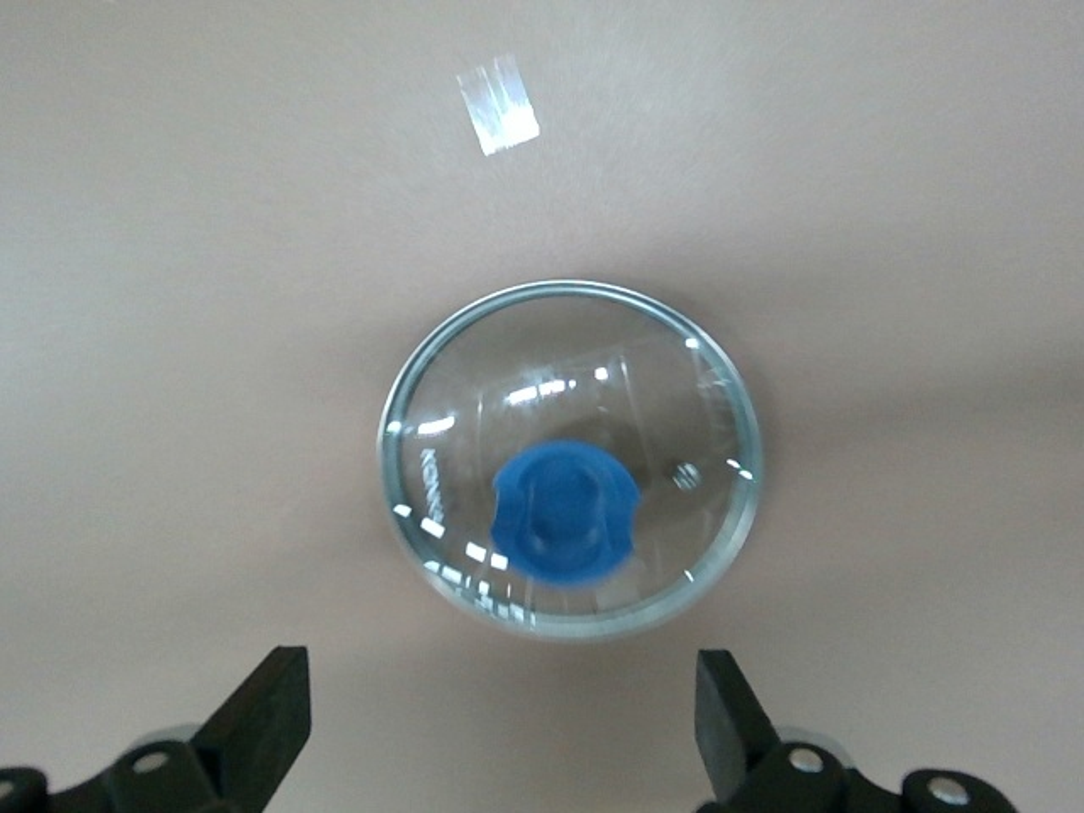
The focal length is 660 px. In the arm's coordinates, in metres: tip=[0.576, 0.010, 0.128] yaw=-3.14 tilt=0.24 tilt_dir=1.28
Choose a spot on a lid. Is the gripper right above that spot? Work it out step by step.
Lid: at (569, 439)
Going straight down, the gripper lands at: (543, 468)
Offset right in the picture ~ 0.011 m
Offset up in the picture ~ 0.007 m
Picture right, in the arm's axes = (cos(yaw), sin(yaw)) = (cos(-3.14), sin(-3.14)) = (-1.000, -0.002)
Picture up, in the arm's axes = (-sin(yaw), cos(yaw)) = (0.002, -1.000)
Move = offset right * picture right + offset up * picture up = 0.011 * (-1.000, -0.002) + 0.007 * (0.002, -1.000) = (-0.011, -0.007) m
New position = tip + move = (0.576, 0.010) + (-0.011, -0.007) = (0.565, 0.003) m
Length of the move = sqrt((-0.011)**2 + (-0.007)**2) = 0.013 m
Lined up (within 0.02 m)? 0.013 < 0.02, so yes
